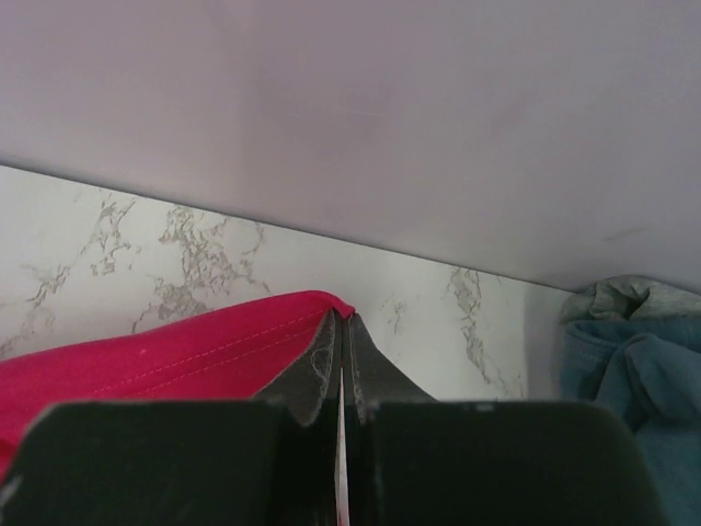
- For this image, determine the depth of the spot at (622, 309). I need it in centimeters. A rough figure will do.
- That's 24 centimeters.
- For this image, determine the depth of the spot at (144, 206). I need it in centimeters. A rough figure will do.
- That's 24 centimeters.
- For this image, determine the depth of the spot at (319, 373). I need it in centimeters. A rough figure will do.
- That's 9 centimeters.
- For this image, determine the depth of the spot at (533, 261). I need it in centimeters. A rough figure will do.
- That's 24 centimeters.
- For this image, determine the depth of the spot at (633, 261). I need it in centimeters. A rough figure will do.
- That's 22 centimeters.
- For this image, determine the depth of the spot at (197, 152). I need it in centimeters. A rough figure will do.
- That's 19 centimeters.
